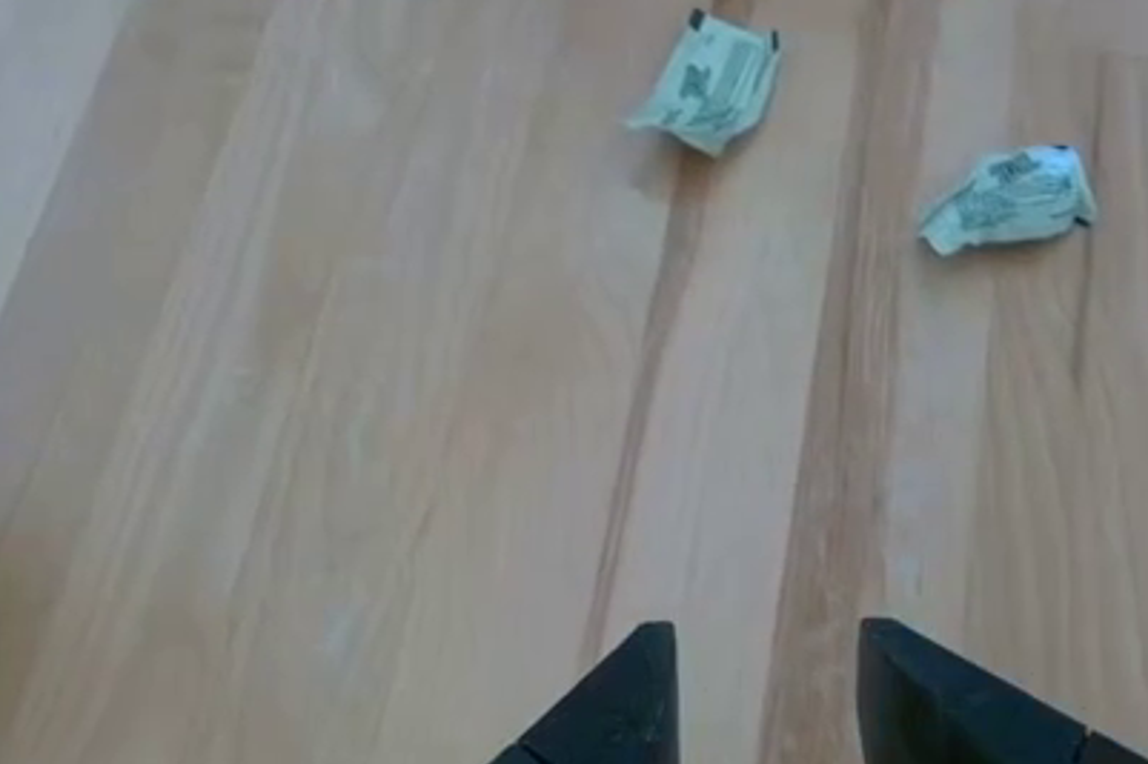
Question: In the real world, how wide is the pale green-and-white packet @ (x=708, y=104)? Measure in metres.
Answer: 0.032

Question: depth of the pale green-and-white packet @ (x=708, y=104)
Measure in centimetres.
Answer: 27.6

